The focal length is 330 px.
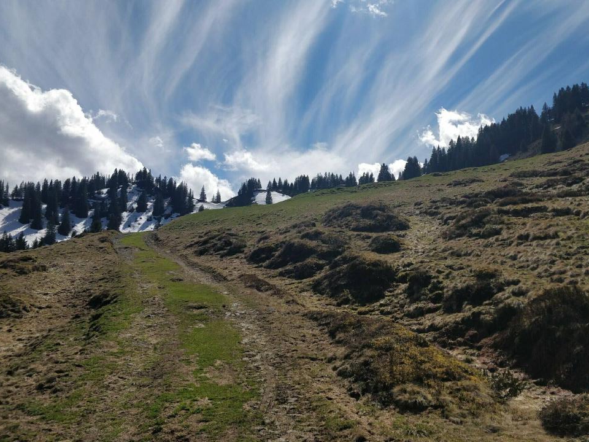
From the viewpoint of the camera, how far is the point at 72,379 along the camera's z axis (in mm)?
15450

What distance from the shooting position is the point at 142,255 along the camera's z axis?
198 ft

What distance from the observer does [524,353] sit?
51.9 feet

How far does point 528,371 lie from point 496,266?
43.6ft

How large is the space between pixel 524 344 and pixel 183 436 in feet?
52.8

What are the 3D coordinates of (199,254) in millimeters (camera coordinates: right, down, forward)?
(-17305, 6183, 61787)

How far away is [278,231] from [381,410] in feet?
181

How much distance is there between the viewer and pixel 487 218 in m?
40.7

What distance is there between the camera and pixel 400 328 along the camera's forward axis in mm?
20257

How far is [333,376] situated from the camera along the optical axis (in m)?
16.3

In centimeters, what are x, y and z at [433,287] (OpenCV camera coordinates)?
(1127, 540, 2637)

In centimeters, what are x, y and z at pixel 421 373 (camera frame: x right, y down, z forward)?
(581, 695, 1486)

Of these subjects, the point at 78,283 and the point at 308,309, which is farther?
the point at 78,283

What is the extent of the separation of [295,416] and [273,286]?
2242 cm

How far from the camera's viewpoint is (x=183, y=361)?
58.2 feet

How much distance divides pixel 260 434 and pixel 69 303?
2772 centimetres

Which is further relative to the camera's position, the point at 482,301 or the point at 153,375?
the point at 482,301

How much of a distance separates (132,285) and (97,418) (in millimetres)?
25096

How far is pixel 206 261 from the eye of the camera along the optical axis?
55.2 metres

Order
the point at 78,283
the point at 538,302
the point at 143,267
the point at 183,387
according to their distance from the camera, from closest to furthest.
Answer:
1. the point at 183,387
2. the point at 538,302
3. the point at 78,283
4. the point at 143,267

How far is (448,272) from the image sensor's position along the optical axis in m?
28.0

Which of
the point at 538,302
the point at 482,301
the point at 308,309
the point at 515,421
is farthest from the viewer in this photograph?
the point at 308,309

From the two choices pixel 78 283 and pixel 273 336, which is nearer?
pixel 273 336
